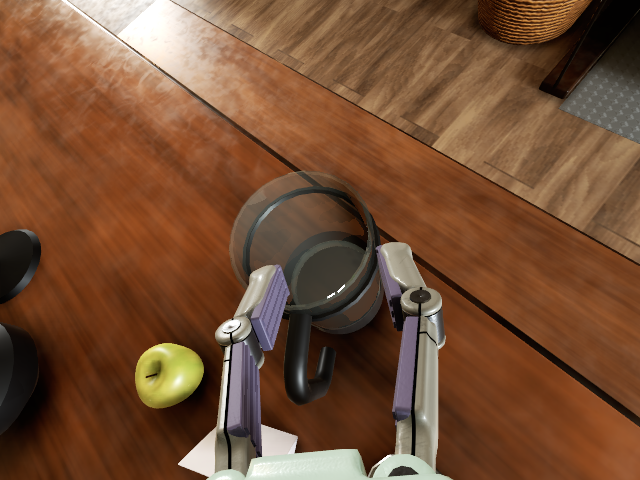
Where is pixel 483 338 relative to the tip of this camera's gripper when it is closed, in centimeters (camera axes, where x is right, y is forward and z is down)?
(15.9, 19.8, 7.9)

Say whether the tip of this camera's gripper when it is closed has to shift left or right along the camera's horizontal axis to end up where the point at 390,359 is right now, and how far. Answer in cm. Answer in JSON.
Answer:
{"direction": "right", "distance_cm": 6.9}

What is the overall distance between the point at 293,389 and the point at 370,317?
14.8 centimetres

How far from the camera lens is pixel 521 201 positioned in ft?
2.210

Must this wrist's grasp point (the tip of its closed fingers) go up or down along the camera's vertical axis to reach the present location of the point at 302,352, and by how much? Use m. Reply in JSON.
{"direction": "down", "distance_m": 0.052}

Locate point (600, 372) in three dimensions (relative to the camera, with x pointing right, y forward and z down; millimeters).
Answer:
(468, 547, 221)

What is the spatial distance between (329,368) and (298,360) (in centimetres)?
9.7

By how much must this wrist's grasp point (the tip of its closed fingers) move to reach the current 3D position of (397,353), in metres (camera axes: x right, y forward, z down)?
(0.076, 0.210, 0.098)

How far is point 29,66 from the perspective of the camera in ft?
2.221

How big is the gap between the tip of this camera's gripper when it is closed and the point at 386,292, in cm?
2.3

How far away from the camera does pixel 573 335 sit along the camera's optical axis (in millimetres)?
574

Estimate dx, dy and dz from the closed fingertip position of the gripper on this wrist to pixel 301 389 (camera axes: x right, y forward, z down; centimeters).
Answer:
(-1.6, 8.0, 7.5)

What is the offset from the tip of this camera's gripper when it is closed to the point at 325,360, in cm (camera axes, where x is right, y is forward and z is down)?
(0.1, 17.1, 9.1)

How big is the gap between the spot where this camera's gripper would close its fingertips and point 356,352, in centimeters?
24.3

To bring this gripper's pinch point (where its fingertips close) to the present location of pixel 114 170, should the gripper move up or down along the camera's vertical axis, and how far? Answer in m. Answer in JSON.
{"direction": "up", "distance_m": 0.129}

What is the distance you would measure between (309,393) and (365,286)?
0.080 metres

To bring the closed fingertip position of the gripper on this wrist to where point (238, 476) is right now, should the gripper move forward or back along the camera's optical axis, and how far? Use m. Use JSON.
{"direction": "back", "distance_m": 0.065}

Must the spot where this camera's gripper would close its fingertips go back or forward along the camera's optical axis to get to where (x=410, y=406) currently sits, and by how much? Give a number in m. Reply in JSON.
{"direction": "back", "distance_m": 0.059}

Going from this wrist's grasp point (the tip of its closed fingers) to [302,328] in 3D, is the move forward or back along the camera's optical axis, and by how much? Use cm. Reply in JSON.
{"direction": "forward", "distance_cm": 8.7}

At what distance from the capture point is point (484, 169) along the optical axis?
3.939 ft
